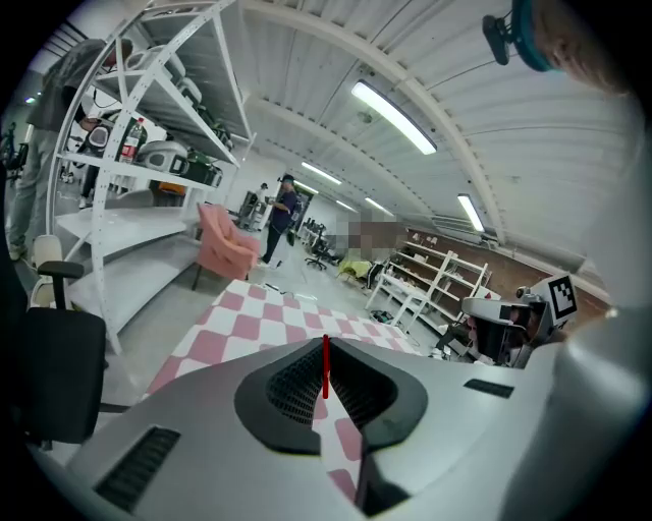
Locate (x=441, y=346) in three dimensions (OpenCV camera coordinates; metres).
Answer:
(2.121, 1.549, 2.193)

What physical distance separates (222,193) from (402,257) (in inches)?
249.43

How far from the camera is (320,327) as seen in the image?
19.57 inches

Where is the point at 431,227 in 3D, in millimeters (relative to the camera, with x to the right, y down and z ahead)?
(3293, -1062, 4154)

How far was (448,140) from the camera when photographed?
1.238m

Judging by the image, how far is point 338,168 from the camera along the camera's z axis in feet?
13.182

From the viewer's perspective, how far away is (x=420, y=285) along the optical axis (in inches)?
153.30

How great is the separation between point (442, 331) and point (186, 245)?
445.4cm

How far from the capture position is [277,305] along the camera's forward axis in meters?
0.502

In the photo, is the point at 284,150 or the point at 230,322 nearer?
the point at 230,322

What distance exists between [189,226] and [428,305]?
510.9cm

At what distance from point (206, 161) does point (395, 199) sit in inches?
183.65

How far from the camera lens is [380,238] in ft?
13.795

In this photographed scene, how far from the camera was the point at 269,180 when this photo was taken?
4.658 metres

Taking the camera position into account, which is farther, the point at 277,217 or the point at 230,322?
the point at 277,217

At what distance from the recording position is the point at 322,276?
12.050 feet

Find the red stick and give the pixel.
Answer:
(326, 369)

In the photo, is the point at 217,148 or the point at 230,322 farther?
the point at 217,148
